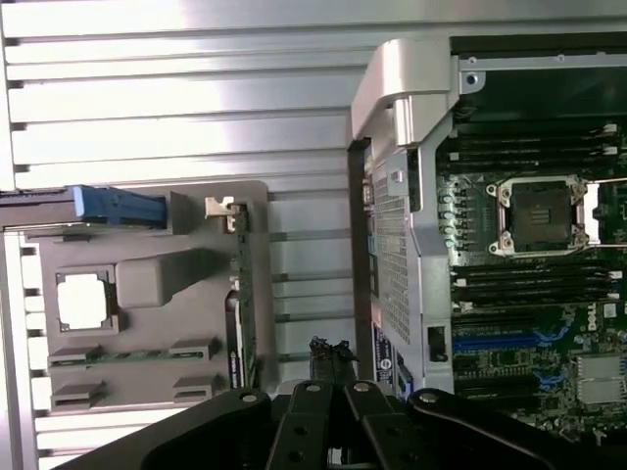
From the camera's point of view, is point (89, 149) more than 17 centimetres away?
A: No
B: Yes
B
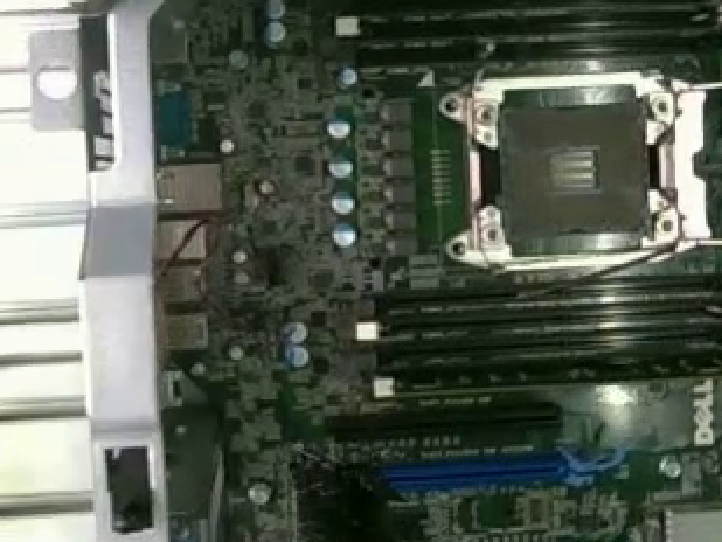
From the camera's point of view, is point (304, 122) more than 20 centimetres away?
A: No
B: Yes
B
